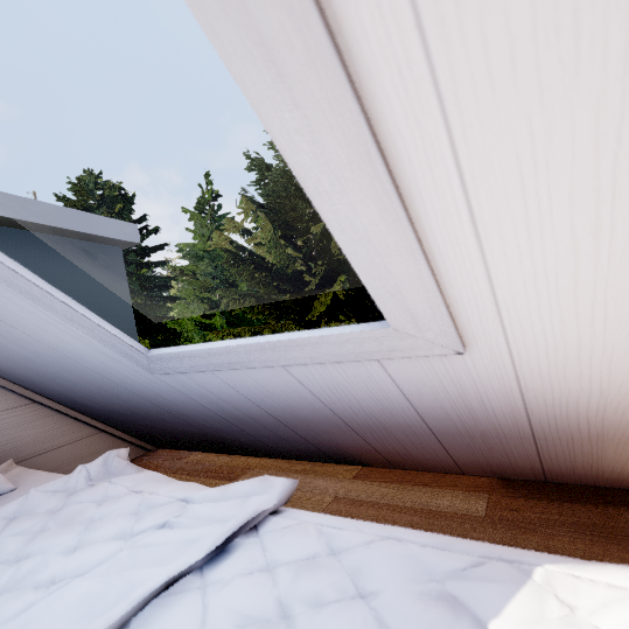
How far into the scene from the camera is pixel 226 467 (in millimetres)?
1625

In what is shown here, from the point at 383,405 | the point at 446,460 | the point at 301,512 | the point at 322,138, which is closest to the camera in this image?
the point at 322,138

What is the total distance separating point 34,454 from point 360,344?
167 cm

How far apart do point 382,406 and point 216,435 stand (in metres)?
0.88

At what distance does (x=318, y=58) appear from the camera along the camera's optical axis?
0.32 m

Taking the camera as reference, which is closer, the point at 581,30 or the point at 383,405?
the point at 581,30

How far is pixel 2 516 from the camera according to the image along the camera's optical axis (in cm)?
88

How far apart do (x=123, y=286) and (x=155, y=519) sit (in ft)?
5.20

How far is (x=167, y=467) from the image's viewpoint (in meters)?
1.75

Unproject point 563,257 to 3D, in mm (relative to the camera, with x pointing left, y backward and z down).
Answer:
(-293, -425, -67)

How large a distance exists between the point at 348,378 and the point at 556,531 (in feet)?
2.09

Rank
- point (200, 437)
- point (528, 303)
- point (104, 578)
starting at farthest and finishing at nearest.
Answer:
point (200, 437) → point (104, 578) → point (528, 303)

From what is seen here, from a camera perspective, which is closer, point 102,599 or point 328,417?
point 102,599

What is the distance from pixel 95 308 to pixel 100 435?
0.62 m

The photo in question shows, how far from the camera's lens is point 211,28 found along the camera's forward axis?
319 millimetres

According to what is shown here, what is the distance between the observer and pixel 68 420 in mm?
1745

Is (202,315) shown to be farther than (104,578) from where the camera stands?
Yes

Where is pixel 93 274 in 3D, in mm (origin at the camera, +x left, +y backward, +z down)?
(1091, -1928, -194)

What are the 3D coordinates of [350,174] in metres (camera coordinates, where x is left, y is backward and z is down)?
(-0.04, -0.39, -0.15)

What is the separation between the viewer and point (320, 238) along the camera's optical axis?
7.09 m

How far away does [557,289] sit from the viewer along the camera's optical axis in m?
0.47

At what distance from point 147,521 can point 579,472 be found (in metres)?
1.05

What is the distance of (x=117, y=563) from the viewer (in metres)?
0.62
